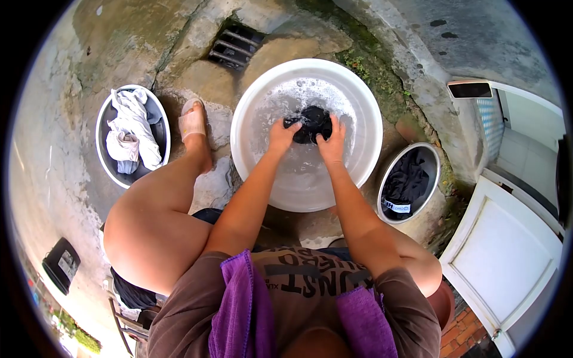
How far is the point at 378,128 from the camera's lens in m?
0.447

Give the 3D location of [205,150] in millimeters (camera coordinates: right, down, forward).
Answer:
(-264, -93, 520)

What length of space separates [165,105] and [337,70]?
561 mm

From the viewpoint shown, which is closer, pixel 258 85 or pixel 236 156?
pixel 258 85

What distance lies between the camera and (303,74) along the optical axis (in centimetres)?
42.6

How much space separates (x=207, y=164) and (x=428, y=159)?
888mm

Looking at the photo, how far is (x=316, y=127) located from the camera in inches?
19.50

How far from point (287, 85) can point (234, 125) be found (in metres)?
0.171

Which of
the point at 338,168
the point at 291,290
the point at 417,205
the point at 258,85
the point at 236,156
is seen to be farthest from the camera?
the point at 417,205

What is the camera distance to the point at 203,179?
606 mm

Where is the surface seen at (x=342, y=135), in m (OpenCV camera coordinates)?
(0.144, -0.127, 0.494)

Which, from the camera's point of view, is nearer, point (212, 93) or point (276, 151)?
point (276, 151)

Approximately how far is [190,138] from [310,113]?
36.7 centimetres

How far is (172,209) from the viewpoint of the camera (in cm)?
23.5

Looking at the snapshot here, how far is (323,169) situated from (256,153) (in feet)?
0.656

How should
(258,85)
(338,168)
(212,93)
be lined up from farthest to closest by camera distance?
(212,93)
(338,168)
(258,85)

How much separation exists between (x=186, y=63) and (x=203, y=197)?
504mm

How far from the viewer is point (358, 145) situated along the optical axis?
1.746ft

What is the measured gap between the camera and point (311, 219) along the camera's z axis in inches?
29.77

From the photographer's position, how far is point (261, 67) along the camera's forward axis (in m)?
0.517

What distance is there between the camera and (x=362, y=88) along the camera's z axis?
15.45 inches

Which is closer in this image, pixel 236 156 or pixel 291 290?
pixel 291 290

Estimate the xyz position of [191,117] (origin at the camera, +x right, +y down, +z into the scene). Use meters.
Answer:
(-0.313, -0.198, 0.494)
